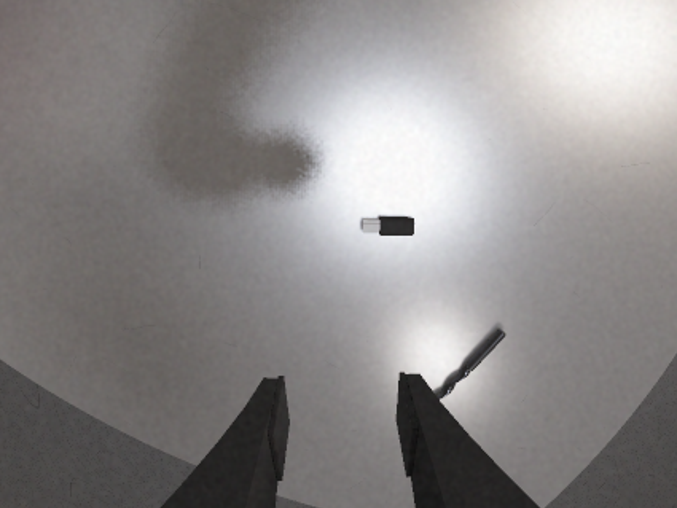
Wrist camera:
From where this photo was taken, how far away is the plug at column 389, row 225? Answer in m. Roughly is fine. 0.35 meters
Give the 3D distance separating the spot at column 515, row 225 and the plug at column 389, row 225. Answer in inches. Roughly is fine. 5 inches
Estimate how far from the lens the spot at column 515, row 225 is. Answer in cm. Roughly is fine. 36 centimeters
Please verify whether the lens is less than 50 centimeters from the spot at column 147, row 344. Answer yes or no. Yes
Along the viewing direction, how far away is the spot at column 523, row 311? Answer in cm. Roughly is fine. 39 centimeters
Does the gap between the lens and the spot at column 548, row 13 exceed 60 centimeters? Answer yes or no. No
